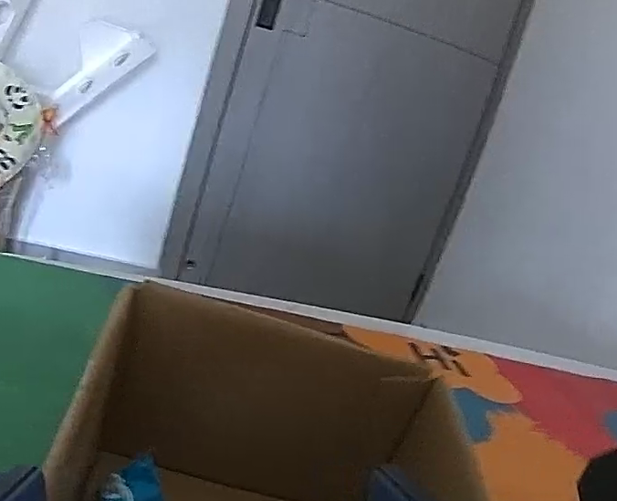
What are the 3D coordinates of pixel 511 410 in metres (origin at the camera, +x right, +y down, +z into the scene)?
(0.172, 0.129, 0.539)

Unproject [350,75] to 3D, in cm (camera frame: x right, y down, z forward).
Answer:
(12.8, -50.8, 192.8)

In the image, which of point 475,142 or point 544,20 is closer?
point 544,20

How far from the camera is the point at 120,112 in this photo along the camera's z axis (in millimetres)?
1818

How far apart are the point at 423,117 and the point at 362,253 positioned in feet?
1.551

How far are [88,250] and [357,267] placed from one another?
2.785 ft

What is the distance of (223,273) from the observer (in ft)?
6.860

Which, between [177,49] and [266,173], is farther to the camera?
[266,173]

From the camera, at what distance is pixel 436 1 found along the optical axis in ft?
6.214

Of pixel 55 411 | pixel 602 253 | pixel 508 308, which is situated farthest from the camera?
pixel 508 308

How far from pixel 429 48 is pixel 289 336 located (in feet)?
5.915

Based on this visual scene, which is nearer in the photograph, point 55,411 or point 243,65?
point 55,411

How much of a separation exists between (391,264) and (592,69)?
0.921 m

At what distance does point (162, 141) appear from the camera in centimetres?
187.9

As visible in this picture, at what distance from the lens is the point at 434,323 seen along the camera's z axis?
213.5 cm

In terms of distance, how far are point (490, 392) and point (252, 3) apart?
1497mm

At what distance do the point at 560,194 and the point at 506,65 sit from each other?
54.5 cm

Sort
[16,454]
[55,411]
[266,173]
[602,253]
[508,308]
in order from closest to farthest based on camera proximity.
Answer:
1. [16,454]
2. [55,411]
3. [602,253]
4. [508,308]
5. [266,173]

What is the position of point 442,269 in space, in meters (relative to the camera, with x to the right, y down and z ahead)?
(0.434, 0.057, 2.170)

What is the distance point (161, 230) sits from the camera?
1.985 metres

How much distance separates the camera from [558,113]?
1730 mm

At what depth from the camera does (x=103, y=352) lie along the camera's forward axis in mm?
237

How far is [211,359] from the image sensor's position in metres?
0.304
